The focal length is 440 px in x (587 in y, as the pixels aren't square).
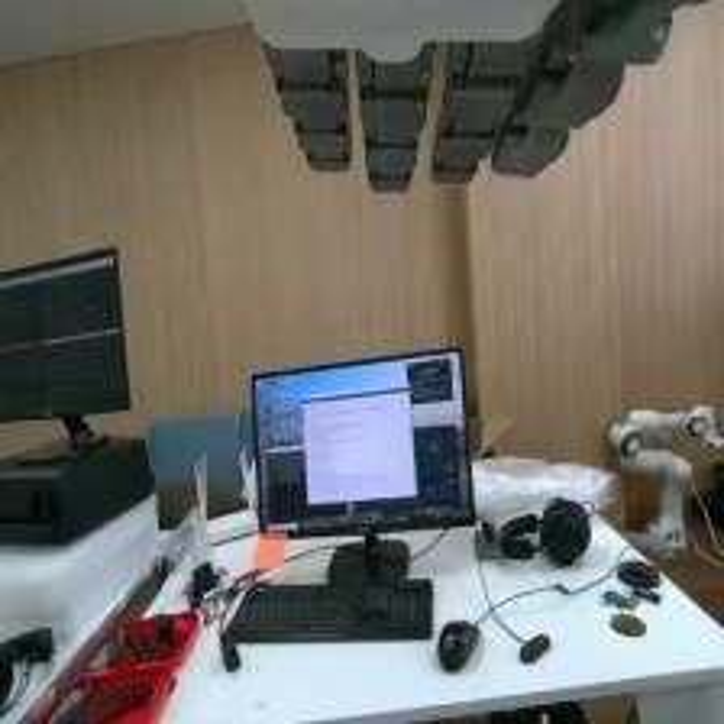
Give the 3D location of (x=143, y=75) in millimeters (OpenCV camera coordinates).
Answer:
(-1336, -1288, 2634)

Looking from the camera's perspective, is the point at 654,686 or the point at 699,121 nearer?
the point at 654,686

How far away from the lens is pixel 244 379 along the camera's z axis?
8.865ft

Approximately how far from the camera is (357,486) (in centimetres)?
108.4

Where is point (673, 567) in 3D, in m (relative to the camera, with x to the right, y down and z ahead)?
(1.717, 0.871, 2.452)

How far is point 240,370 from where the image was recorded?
8.856ft

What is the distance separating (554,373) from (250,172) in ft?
6.54

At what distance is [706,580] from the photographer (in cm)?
232.7

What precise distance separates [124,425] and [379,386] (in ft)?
7.42

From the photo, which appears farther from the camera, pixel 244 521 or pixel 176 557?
pixel 244 521

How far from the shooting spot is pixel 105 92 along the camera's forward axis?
8.669 ft

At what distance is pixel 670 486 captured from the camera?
94.98 inches

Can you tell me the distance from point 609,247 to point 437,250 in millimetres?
971

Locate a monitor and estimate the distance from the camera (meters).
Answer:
(363, 444), 1.086 meters

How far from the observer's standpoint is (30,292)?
3.911ft

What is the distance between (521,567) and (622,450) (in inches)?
68.44

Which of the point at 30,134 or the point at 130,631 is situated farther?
the point at 30,134

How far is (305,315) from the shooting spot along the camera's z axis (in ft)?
8.83
